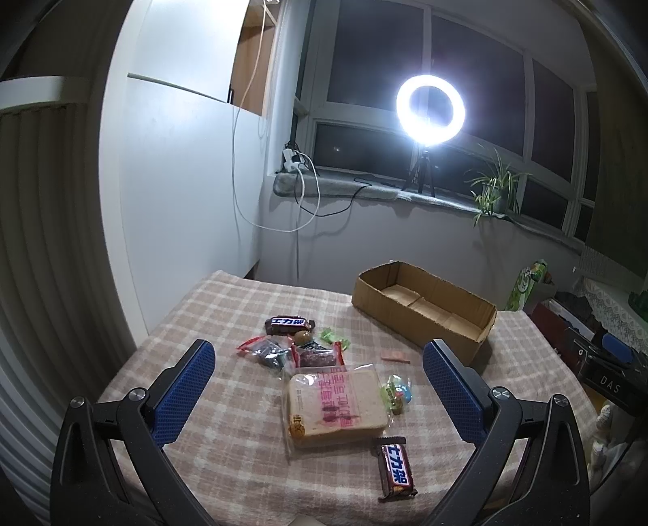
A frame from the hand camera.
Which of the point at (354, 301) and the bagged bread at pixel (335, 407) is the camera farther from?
point at (354, 301)
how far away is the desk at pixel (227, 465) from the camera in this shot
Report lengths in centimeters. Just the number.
17.7
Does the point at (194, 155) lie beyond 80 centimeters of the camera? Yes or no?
No
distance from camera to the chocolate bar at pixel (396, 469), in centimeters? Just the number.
17.4
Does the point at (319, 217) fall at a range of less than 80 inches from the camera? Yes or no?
Yes
